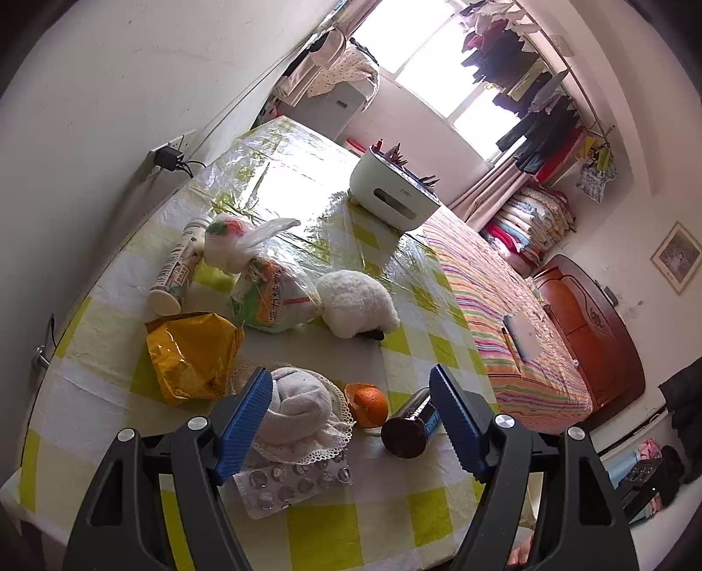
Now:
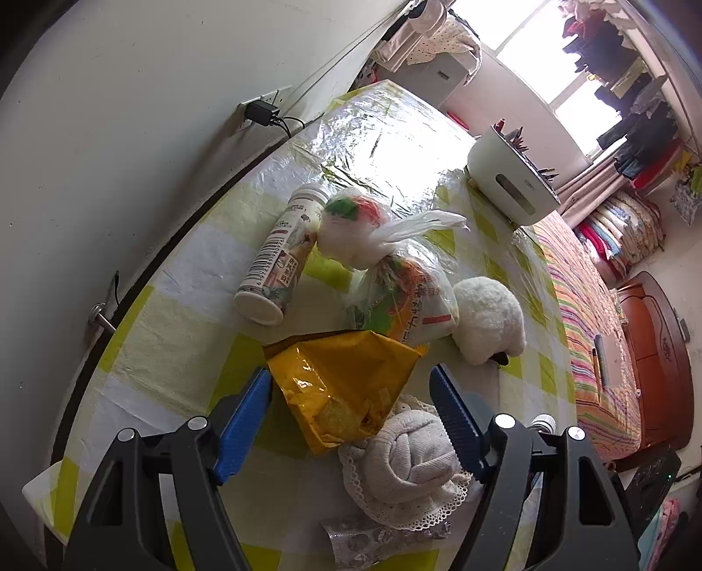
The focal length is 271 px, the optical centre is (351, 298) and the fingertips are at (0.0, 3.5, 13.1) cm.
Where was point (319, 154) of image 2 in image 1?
[210, 193]
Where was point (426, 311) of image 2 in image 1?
[285, 294]
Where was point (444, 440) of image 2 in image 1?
[306, 383]
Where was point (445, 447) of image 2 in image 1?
[307, 387]
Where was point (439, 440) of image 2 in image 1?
[302, 382]
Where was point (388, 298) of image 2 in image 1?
[253, 288]
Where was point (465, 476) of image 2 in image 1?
[347, 424]
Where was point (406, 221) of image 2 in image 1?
[258, 229]
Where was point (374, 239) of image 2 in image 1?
[239, 246]
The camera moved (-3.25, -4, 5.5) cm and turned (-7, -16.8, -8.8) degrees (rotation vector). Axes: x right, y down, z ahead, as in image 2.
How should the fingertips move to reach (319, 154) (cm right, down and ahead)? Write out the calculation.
Match in image 1: (210, 193)
Lens distortion: too large to triangulate
Depth by eye ≈ 25.4 cm
Right of the camera ≈ -3.3 cm
Down from the camera ≈ -15.1 cm
Offset = (right, down, depth) - fingertips = (-3.3, -15.1, 25.4) - (0.0, 3.5, 13.1) = (-3.3, -18.6, 12.3) cm
If I closed now, would that point be between the fingertips? no
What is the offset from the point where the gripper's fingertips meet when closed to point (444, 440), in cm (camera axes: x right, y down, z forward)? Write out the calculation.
Match in image 1: (306, 383)
Lens distortion: too large to triangulate
Depth by eye ≈ 11.9 cm
Right of the camera ≈ 4.8 cm
Down from the camera ≈ 7.3 cm
Offset = (right, down, depth) - fingertips = (4.8, 7.3, 11.9) - (0.0, 3.5, 13.1) = (4.8, 3.8, -1.2) cm
If I closed now, would that point be between the fingertips? no
